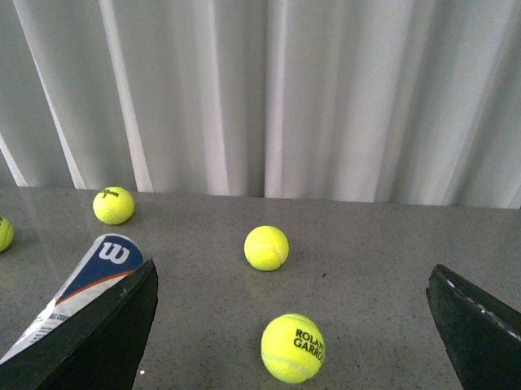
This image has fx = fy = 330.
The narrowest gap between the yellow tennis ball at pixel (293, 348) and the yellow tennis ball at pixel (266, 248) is 0.12 m.
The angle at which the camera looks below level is 29°.
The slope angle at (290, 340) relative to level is 19°.
